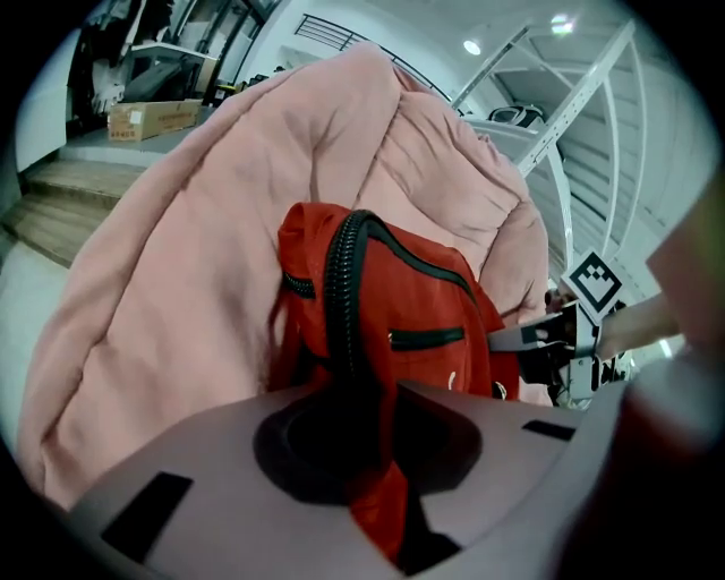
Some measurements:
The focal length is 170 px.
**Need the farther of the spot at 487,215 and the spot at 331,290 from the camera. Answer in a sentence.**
Of the spot at 487,215 and the spot at 331,290, the more remote from the camera is the spot at 487,215.

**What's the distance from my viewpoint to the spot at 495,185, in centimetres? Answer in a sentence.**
The spot at 495,185 lies at roughly 26.5 centimeters from the camera.

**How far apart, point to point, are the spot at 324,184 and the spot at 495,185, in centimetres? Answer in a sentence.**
A string stretched from the spot at 324,184 to the spot at 495,185 would measure 33.7 centimeters.

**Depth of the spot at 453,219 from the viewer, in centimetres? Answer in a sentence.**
The depth at the spot at 453,219 is 31.2 centimeters.

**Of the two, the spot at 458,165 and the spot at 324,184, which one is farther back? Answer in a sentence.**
Of the two, the spot at 458,165 and the spot at 324,184, the farther is the spot at 458,165.

